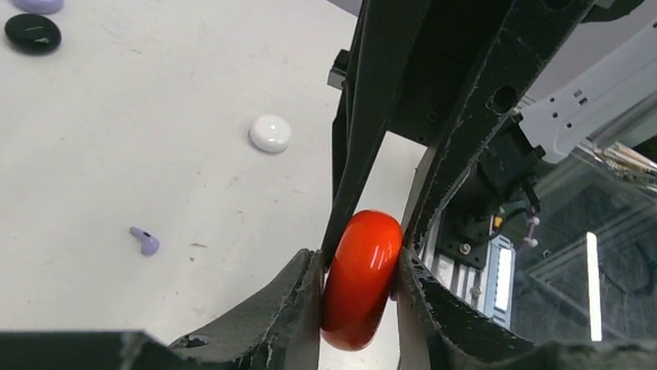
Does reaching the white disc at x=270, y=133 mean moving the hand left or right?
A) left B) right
A
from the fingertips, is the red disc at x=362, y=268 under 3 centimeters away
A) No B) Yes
B
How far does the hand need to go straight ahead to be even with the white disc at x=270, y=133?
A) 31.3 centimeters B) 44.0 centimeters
A
